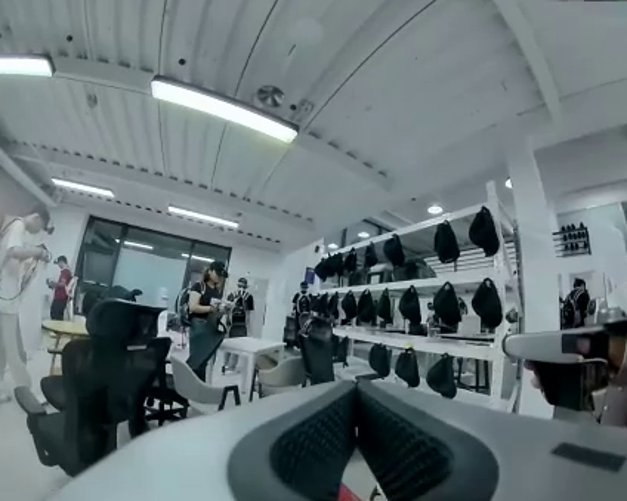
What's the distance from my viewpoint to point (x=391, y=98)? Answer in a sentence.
Point (x=391, y=98) sits about 5 ft away.
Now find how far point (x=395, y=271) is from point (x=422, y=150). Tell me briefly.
About 5 ft apart.
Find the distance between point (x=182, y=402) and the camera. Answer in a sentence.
It's roughly 5 ft from the lens.
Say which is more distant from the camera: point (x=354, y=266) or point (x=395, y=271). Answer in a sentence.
Point (x=354, y=266) sits farther back.
